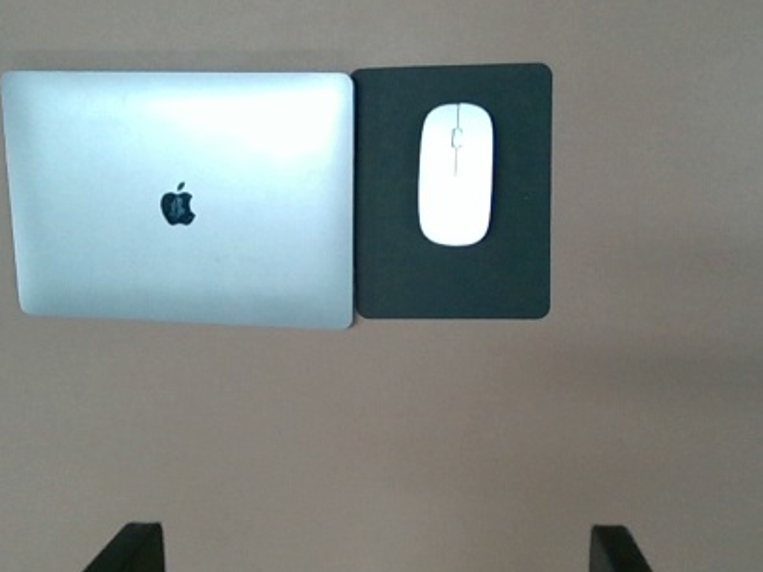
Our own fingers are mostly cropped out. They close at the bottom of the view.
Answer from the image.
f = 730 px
[request] Am I to the right of the white mouse, meaning I should slide left? Write 1 for yes and 0 for no.
[reply] 0
[request] In the wrist camera's image, what's the vertical gap between the white mouse and the gripper's pointing direction (mm)?
[reply] 149 up
[request] What forward advance puts the fingertips level with the white mouse (mm)? Leave out the unit.
[reply] 420
